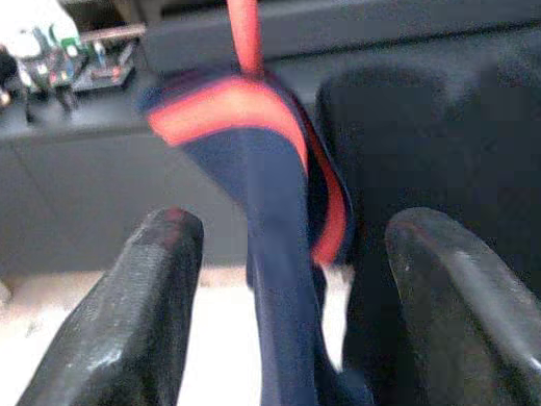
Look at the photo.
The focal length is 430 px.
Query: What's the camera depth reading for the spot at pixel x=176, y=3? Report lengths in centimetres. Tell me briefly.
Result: That's 78.1 centimetres.
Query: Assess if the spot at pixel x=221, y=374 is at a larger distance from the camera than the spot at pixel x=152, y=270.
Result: yes
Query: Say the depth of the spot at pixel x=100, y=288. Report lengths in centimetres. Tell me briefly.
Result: Approximately 6.1 centimetres.
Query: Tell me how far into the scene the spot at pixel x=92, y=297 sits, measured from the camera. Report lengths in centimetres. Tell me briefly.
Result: About 6.0 centimetres.
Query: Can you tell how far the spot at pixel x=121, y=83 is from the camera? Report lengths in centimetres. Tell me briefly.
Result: It's about 71.8 centimetres away.
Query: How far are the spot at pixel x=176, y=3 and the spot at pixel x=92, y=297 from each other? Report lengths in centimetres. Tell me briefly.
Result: Close to 83.3 centimetres.
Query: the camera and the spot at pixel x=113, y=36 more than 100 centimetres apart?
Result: no
